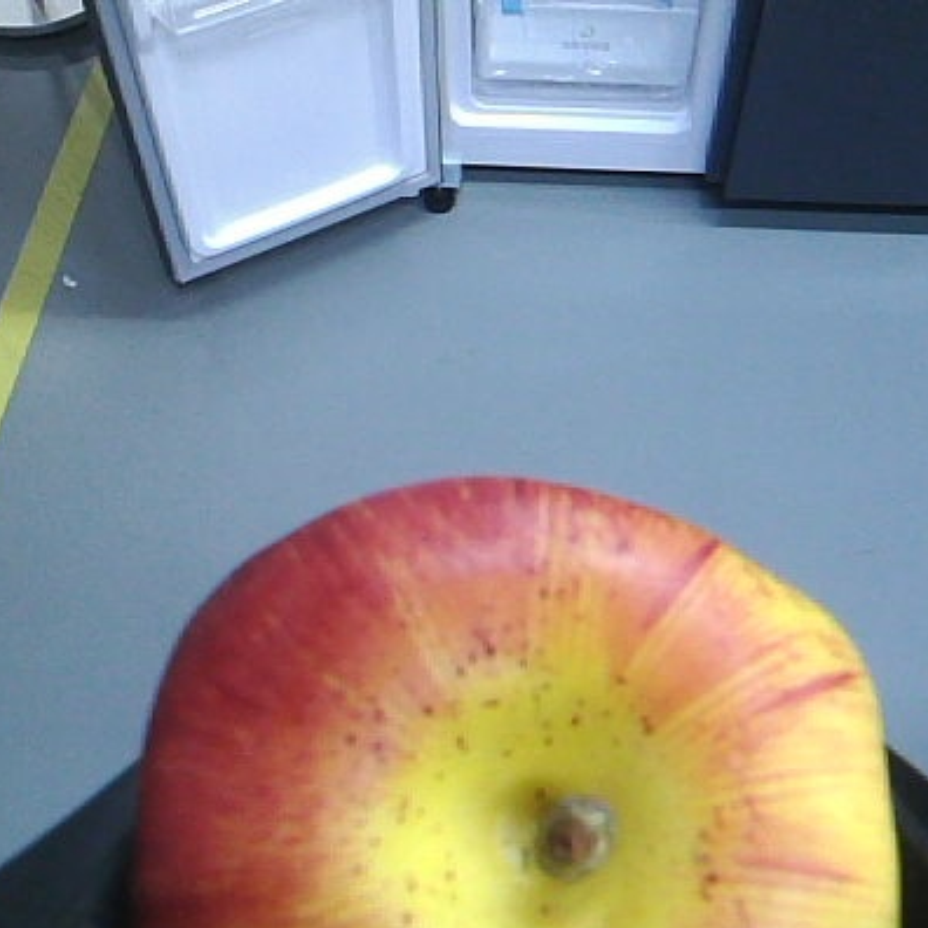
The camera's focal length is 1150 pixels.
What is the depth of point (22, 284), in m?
1.501
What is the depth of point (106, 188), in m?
1.609
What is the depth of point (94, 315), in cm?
147.1
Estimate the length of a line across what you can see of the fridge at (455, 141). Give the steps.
Real span ≈ 75.4 cm
Opposite edges: (132, 141), (708, 141)
Span in the image = 708 − 132 = 576 px
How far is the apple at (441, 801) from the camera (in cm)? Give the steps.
Real span ≈ 6.3 cm
Opposite edges: (141, 801), (889, 801)
Span in the image = 889 − 141 = 748 px
Depth = focal length × real span / span in the image = 1150 × 6.3 / 748 = 9.7 cm
